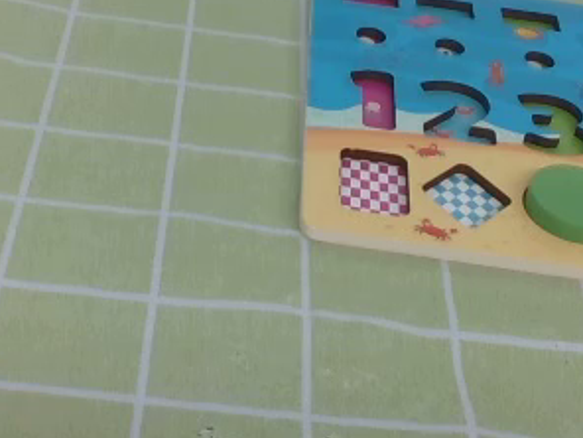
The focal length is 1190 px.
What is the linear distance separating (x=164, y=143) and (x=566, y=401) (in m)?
0.170

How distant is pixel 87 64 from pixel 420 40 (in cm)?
14.3

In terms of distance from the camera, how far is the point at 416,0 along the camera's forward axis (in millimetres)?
542

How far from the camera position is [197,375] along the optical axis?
353 millimetres

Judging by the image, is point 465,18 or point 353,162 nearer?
point 353,162

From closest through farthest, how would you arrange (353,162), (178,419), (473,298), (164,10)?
(178,419), (473,298), (353,162), (164,10)

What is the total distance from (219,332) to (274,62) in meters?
0.160

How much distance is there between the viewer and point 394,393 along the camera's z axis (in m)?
0.360

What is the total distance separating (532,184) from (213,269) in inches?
4.92

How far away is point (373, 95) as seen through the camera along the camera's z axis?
47.5 cm

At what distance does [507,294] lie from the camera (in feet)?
1.318

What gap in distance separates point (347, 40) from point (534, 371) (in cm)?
18.6

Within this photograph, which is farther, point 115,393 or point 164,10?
point 164,10

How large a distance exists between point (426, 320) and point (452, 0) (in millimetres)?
208

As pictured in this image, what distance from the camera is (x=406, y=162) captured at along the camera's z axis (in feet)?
1.456

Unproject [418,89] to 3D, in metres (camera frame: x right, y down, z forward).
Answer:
(0.051, -0.052, 0.483)

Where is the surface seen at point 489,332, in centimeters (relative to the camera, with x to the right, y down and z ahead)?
(6.3, 3.6, 38.6)

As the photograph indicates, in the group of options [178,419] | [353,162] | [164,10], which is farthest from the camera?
[164,10]

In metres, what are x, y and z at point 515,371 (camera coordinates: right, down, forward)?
(0.069, 0.047, 0.374)

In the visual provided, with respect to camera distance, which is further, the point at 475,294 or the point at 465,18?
the point at 465,18

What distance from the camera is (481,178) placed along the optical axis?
443 mm

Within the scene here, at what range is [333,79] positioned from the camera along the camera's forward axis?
47.9 cm

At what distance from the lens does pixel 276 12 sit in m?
0.525
